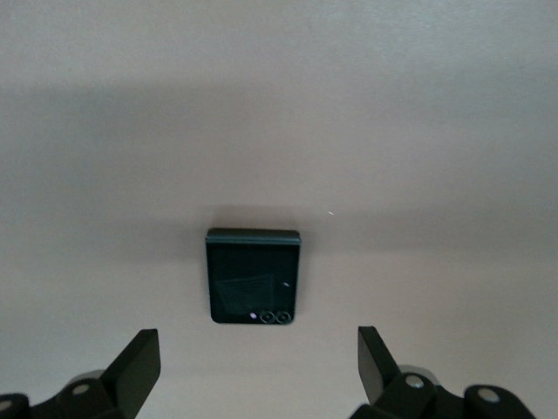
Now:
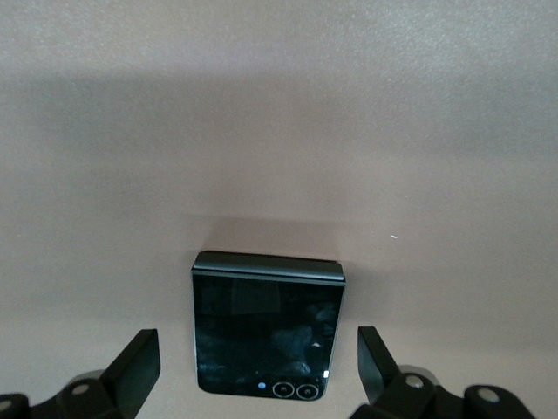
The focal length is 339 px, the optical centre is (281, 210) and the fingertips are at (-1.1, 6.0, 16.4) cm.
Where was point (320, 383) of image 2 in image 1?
[291, 311]
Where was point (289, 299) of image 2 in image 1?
[268, 255]
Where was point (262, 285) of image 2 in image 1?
[251, 247]
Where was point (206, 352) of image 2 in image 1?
[216, 294]
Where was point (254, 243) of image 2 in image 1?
[243, 220]
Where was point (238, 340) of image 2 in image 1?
[236, 284]
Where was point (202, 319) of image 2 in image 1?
[213, 271]
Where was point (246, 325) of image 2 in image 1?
[241, 274]
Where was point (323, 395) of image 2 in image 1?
[295, 324]
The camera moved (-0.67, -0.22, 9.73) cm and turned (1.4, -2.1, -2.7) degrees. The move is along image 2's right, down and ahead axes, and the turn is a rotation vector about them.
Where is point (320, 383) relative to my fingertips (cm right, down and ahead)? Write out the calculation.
Same point in image 1: (291, 311)
Lens distortion: small
Corrected for the turn = (291, 311) rotated by (-1.4, 2.1, 2.7) degrees = (299, 321)
Parallax in y = 321 - 383 = -62 px
Pixels from centre = 321 - 210 = 111 px
Depth = (focal length · move down - pixels from centre · move ahead) / parallax = (339 · (-0.22) - 111 · 9.73) / (-62) = (-74.58 - 1080.03) / (-62) = -1154.61 / (-62) = 18.6 cm
Right of the camera = (x - centre x) · depth / focal length = (320 - 281) · 18.6 / 339 = 2.1 cm
Down from the camera = (y - centre y) · depth / focal length = (383 - 210) · 18.6 / 339 = 9.5 cm
Offset = (right, down, depth) - fingertips = (2.1, 9.5, 18.6) - (-1.1, 6.0, 16.4) = (3.2, 3.5, 2.2) cm
If I closed now, would that point be between the fingertips? no
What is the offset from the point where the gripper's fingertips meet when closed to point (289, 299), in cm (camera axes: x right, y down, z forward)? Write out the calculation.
Same point in image 1: (268, 255)
Lens distortion: small
Corrected for the turn = (268, 255) rotated by (-1.4, 2.1, 2.7) degrees = (278, 263)
Parallax in y = 263 - 299 = -36 px
Pixels from centre = 263 - 210 = 53 px
Depth = (focal length · move down - pixels from centre · move ahead) / parallax = (339 · (-0.22) - 53 · 9.73) / (-36) = (-74.58 - 515.69) / (-36) = -590.27 / (-36) = 16.4 cm
Right of the camera = (x - centre x) · depth / focal length = (289 - 281) · 16.4 / 339 = 0.4 cm
Down from the camera = (y - centre y) · depth / focal length = (299 - 210) · 16.4 / 339 = 4.3 cm
Offset = (right, down, depth) - fingertips = (0.4, 4.3, 16.4) - (-1.1, 6.0, 16.4) = (1.5, -1.7, 0.0) cm
If I closed now, would that point be between the fingertips? maybe
